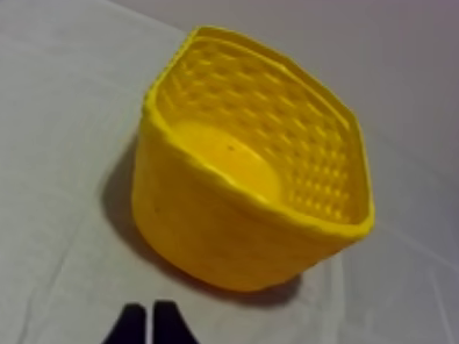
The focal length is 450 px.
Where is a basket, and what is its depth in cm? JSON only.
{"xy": [252, 167], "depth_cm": 43.6}
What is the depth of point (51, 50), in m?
0.459
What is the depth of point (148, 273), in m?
0.320
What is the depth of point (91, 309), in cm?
28.5
